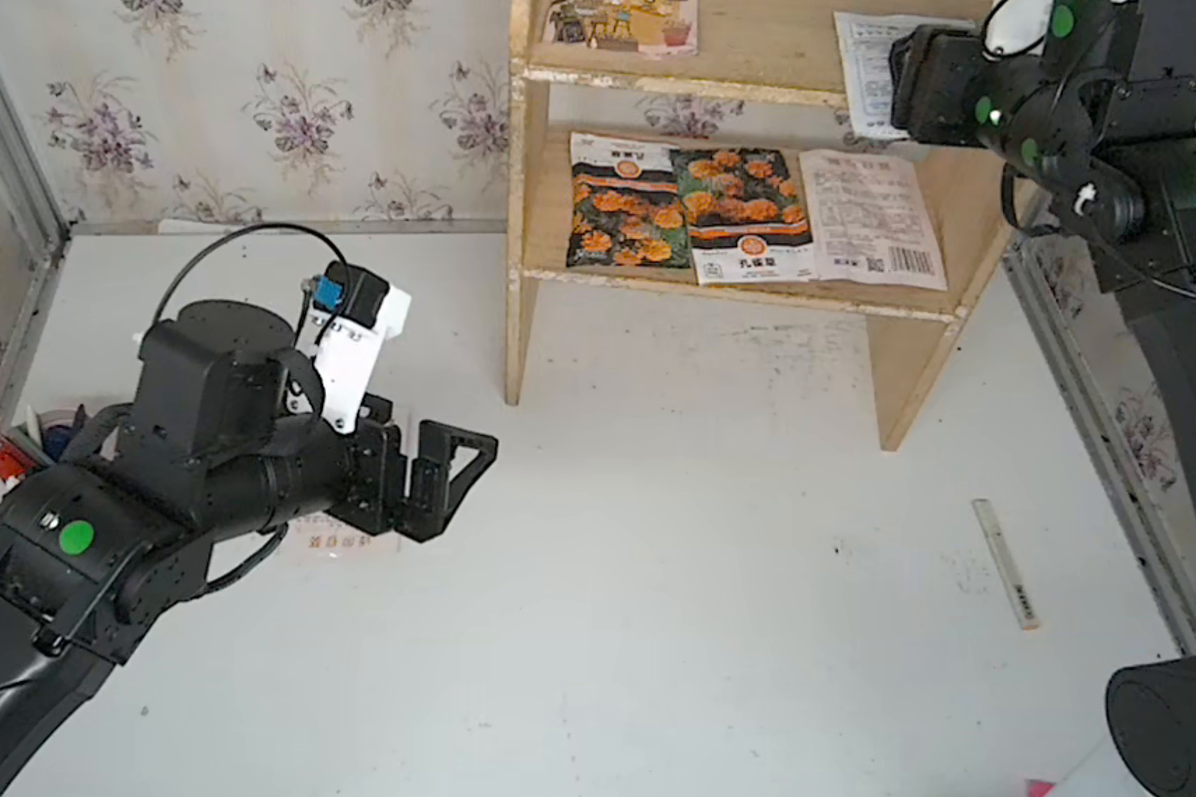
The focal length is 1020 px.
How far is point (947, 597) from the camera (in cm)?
94.4
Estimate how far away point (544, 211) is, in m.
0.957
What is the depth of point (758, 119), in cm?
117.7
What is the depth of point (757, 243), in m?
0.915
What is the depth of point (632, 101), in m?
1.153
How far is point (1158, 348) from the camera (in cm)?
47.4
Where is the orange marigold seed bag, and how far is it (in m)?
(746, 211), 0.946 m
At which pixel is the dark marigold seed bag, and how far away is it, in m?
(630, 206), 0.942 m
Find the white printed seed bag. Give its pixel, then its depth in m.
(870, 223), 0.931 m
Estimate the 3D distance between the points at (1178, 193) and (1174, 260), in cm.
3.0
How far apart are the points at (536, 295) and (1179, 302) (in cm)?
76.2
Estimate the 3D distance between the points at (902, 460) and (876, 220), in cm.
26.2
